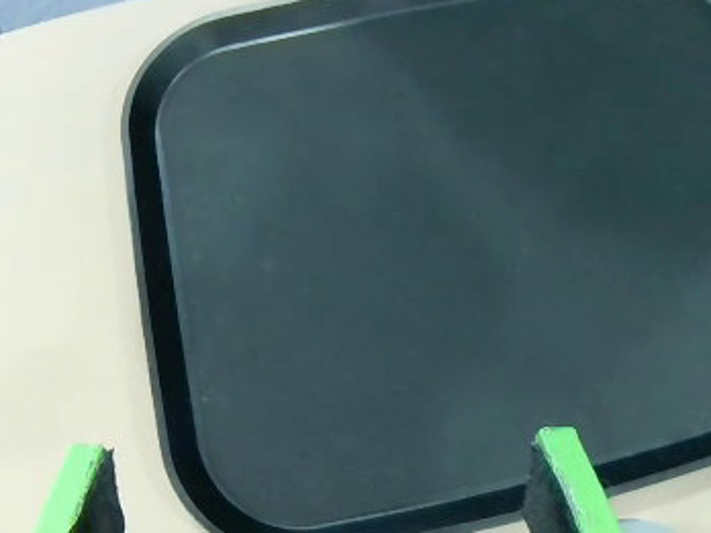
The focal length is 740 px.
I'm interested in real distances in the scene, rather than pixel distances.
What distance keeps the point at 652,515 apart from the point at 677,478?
20 millimetres

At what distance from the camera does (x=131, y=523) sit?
31.2 centimetres

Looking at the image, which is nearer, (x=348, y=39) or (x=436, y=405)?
(x=436, y=405)

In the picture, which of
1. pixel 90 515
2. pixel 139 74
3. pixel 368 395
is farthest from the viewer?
pixel 139 74

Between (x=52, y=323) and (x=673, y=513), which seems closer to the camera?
(x=673, y=513)

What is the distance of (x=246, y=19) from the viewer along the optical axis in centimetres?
36.4

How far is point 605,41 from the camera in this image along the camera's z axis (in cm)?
36.3

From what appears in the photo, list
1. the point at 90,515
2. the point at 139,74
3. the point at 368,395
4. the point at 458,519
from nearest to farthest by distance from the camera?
the point at 90,515 < the point at 458,519 < the point at 368,395 < the point at 139,74

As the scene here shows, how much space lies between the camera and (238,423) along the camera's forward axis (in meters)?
0.319

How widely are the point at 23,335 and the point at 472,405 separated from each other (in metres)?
0.216

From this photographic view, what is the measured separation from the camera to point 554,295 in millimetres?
329

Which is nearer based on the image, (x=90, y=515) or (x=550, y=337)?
(x=90, y=515)

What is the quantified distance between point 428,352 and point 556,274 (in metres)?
0.070

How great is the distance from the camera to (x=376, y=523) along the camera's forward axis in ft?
0.998

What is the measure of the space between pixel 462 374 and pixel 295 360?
0.074 metres

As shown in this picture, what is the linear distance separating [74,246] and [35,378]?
68 millimetres

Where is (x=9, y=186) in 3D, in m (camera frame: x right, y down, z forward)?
(-0.182, -0.042, 0.358)

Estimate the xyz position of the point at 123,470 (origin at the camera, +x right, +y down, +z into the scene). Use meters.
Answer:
(-0.105, 0.094, 0.319)

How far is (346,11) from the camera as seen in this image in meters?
0.369

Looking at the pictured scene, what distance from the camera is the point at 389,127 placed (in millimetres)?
354

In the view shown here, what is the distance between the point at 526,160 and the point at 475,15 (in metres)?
0.085

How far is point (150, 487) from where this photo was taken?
0.317 m

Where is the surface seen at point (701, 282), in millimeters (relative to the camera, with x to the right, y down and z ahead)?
(166, 8, 328)
